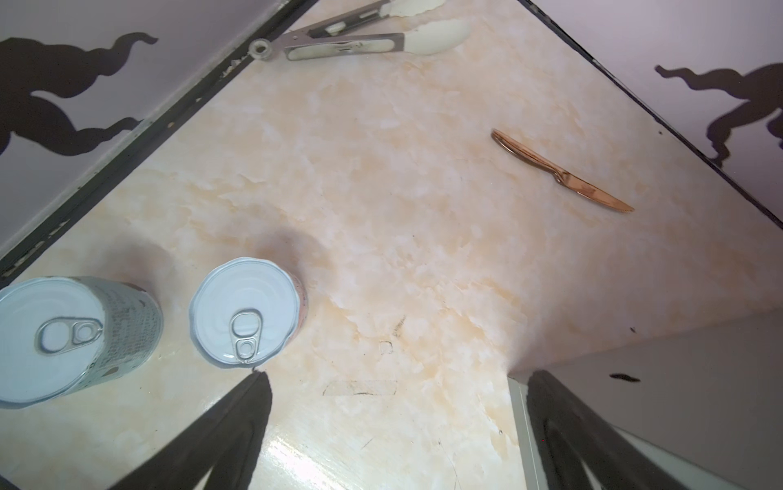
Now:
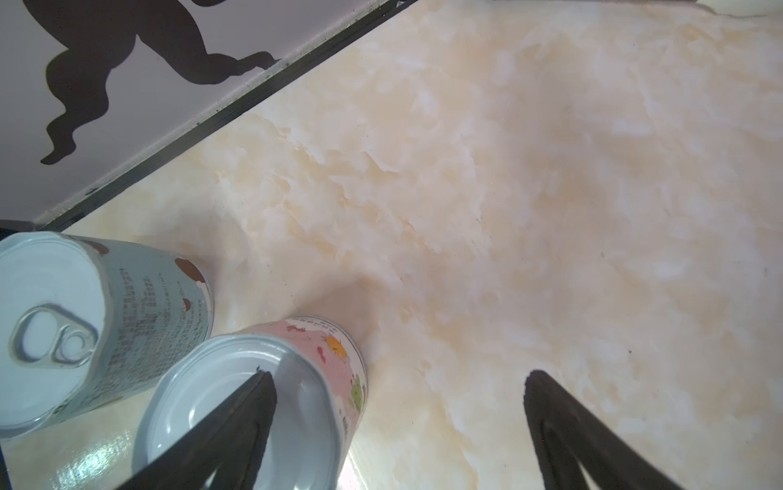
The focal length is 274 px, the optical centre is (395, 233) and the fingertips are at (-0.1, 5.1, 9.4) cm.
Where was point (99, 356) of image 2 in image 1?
[107, 330]
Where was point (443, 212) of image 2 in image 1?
[300, 196]
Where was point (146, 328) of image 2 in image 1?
[125, 315]
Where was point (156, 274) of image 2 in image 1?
[115, 288]
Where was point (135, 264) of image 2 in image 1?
[101, 284]
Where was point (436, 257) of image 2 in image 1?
[303, 223]
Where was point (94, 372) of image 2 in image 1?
[106, 340]
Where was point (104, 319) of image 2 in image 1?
[103, 309]
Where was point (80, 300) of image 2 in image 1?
[77, 309]
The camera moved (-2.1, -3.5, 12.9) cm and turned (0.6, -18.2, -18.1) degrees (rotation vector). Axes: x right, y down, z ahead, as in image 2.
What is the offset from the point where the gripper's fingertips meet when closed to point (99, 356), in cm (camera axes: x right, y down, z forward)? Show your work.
In image 1: (107, 330)
Lens distortion: small
Corrected for the turn = (107, 330) rotated by (-0.6, 18.2, 18.1) degrees = (235, 249)
Parallax in x = 235 − 99 = 136 px
Pixels from centre = 235 − 395 = -160 px
Depth = (focal length × move right − pixels from centre × move ahead) ÷ parallax = (274 × (-2.1) − (-160) × 12.9) ÷ 136 = (-575.4 − (-2064)) ÷ 136 = 1488.6 ÷ 136 = 10.9 cm
Right of the camera ≈ -11.8 cm
Down from the camera ≈ 4.6 cm
From the fingertips = (right, down, depth) − fingertips = (-11.8, 4.6, 10.9) − (-0.1, 5.1, 9.4) = (-11.7, -0.5, 1.5) cm
Between the fingers? no
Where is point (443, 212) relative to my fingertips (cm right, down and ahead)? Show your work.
In image 1: (300, 196)
Lens distortion: small
Corrected for the turn = (300, 196) rotated by (-0.6, 18.2, 18.1) degrees = (404, 188)
Parallax in x = 404 − 443 = -39 px
Pixels from centre = 404 − 395 = 9 px
Depth = (focal length × move right − pixels from centre × move ahead) ÷ parallax = (274 × (-2.1) − 9 × 12.9) ÷ (-39) = (-575.4 − 116.1) ÷ (-39) = -691.5 ÷ (-39) = 17.7 cm
Right of the camera = (x − centre x) × depth ÷ focal length = (443 − 395) × 17.7 ÷ 274 = 3.1 cm
Down from the camera = (y − centre y) × depth ÷ focal length = (212 − 233) × 17.7 ÷ 274 = -1.4 cm
From the fingertips = (right, down, depth) − fingertips = (3.1, -1.4, 17.7) − (-0.1, 5.1, 9.4) = (3.2, -6.5, 8.3) cm
Between the fingers? no
